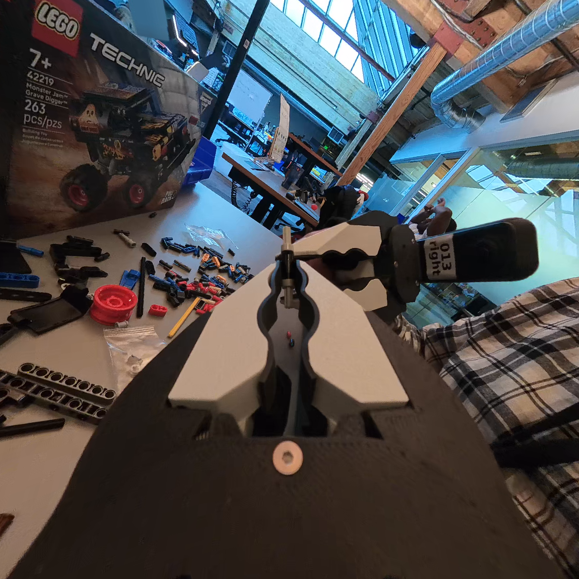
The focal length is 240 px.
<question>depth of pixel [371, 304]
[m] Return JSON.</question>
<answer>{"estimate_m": 0.193}</answer>
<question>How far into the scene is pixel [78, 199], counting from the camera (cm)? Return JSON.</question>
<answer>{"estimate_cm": 24.9}</answer>
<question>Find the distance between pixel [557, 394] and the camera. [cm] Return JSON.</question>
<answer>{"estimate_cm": 22.0}</answer>
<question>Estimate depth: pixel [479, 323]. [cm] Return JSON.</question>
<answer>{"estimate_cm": 36.6}</answer>
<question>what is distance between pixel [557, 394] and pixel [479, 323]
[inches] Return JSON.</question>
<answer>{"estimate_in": 6.2}</answer>
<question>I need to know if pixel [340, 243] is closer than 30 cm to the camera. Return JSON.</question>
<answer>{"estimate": true}</answer>
